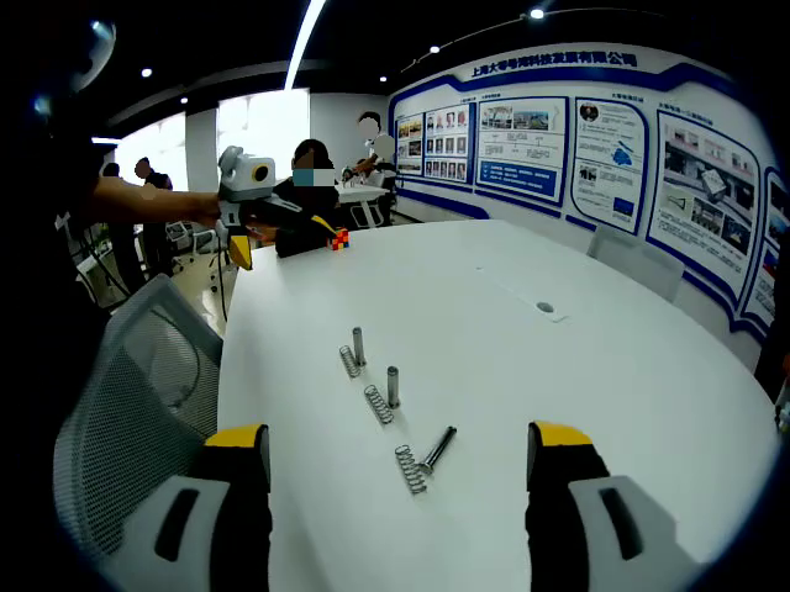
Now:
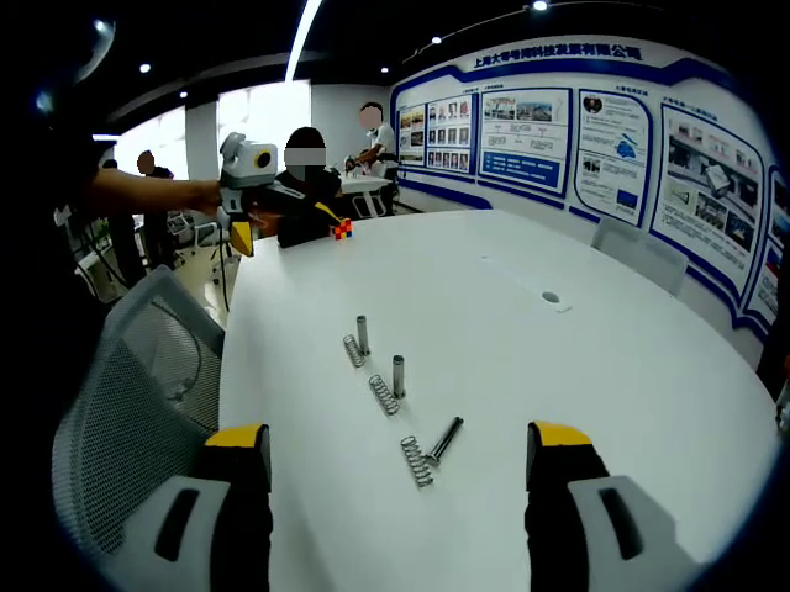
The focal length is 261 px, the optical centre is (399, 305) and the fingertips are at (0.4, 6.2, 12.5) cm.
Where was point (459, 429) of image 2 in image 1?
[452, 438]
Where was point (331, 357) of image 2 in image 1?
[327, 366]
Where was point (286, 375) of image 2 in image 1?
[284, 384]
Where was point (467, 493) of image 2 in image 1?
[460, 500]
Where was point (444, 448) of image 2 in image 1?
[438, 456]
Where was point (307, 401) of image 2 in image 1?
[304, 409]
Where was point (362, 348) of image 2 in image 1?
[358, 359]
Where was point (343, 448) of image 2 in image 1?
[339, 456]
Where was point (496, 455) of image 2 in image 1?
[490, 462]
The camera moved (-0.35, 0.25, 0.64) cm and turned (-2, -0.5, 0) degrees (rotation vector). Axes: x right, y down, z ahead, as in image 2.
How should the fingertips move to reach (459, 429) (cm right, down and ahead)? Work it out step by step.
In image 1: (452, 438)
Lens distortion: too large to triangulate
Estimated depth ≈ 24.4 cm
Right of the camera ≈ 6.2 cm
Down from the camera ≈ 12.9 cm
From the fingertips = (right, down, depth) - fingertips = (6.2, 12.9, 24.4) - (0.4, 6.2, 12.5) = (5.8, 6.7, 11.9) cm
Between the fingers? no
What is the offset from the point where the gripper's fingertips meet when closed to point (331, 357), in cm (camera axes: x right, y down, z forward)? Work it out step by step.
In image 1: (327, 366)
Lens distortion: small
Without the rotation = (327, 366) rotated by (2, 0.5, 0) degrees = (330, 356)
Disparity in x = 330 - 331 = -1 px, too small to triangulate
Estimated depth ≈ 33.6 cm
Right of the camera ≈ -9.1 cm
Down from the camera ≈ 7.0 cm
From the fingertips = (right, down, depth) - fingertips = (-9.1, 7.0, 33.6) - (0.4, 6.2, 12.5) = (-9.5, 0.8, 21.1) cm
Between the fingers? no
